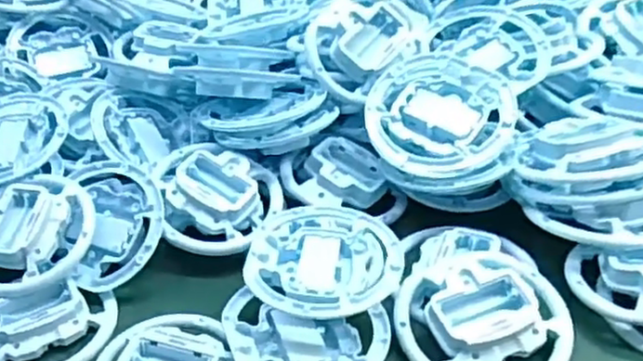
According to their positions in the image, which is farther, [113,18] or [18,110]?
[113,18]

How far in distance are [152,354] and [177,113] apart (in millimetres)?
257

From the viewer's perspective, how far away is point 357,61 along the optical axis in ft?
1.88

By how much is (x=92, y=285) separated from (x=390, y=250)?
0.22 m

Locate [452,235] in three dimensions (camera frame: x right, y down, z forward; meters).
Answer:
(0.093, 0.040, 0.523)

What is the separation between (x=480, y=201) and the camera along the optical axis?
55.9 cm

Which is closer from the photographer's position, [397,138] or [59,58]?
[397,138]

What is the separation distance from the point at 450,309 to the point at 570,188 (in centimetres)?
13.3

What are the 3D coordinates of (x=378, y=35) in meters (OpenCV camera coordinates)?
(0.045, -0.120, 0.591)

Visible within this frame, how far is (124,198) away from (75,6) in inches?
10.58

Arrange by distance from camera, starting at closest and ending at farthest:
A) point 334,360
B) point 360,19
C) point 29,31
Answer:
1. point 334,360
2. point 360,19
3. point 29,31

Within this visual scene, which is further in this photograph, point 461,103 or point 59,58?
point 59,58

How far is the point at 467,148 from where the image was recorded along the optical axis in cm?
52.9

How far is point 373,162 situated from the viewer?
22.63 inches

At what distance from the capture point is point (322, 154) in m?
0.57

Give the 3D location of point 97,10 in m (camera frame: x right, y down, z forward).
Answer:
(-0.231, -0.175, 0.695)

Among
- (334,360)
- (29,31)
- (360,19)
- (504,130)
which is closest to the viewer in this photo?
(334,360)

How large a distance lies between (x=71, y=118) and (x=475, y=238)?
0.34 metres

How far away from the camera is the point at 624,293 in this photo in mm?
486

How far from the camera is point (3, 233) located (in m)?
0.48

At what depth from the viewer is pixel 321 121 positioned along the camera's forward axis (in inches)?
22.56

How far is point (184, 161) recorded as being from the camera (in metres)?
0.53

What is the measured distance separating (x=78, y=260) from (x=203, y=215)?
0.10m
